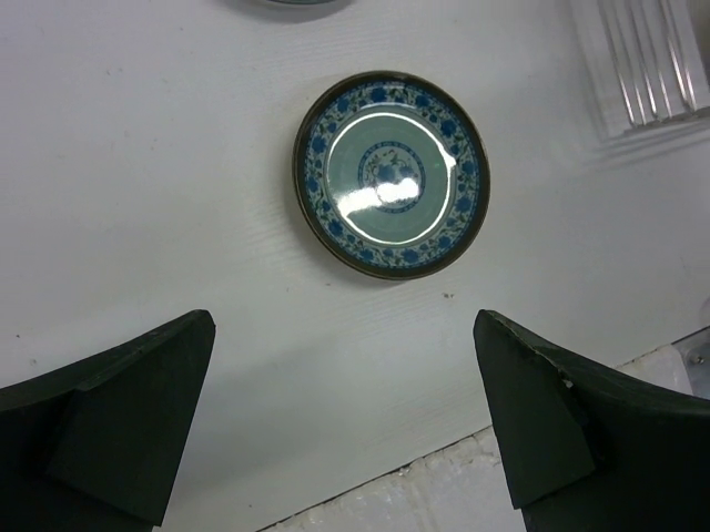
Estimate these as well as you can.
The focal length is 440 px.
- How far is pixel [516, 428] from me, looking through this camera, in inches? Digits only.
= 4
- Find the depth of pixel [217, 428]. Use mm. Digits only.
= 303
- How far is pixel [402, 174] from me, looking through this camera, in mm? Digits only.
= 316
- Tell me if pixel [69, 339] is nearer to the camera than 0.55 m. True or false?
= True.
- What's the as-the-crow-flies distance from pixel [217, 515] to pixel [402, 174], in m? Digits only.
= 0.28
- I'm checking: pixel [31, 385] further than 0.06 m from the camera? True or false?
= True.
